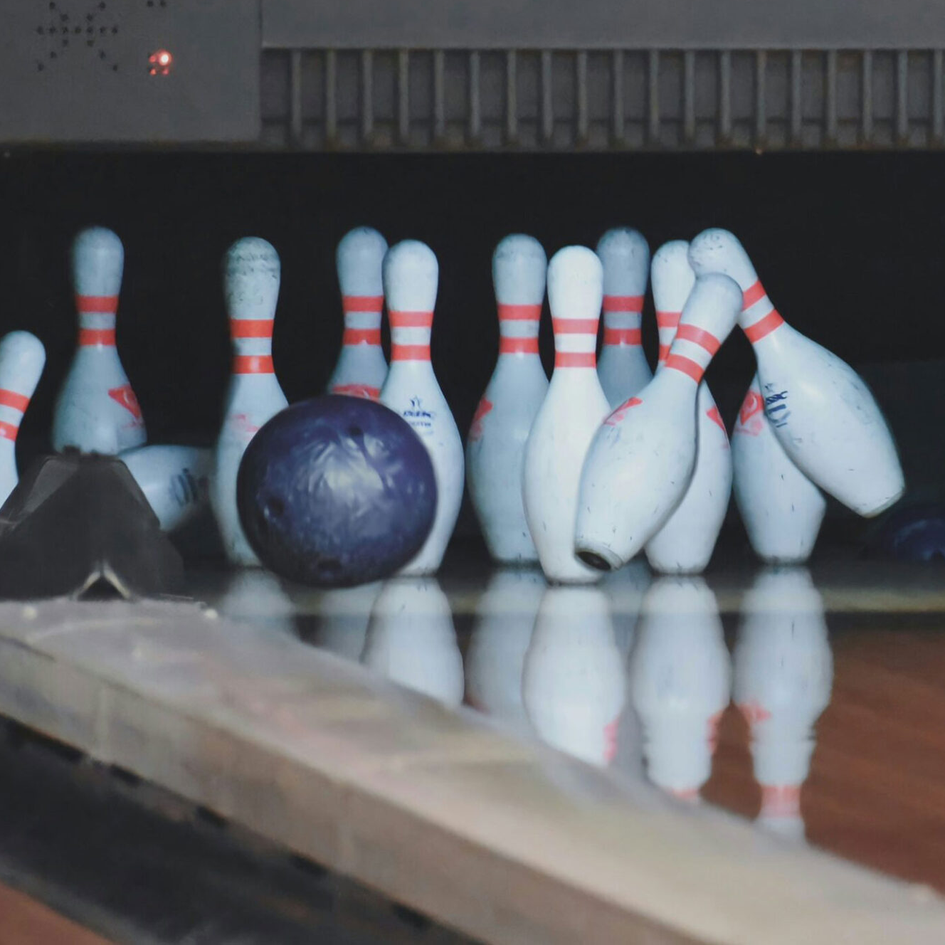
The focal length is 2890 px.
[INFO] the bowling pin at [566, 417] real-world length (feet): 1.3
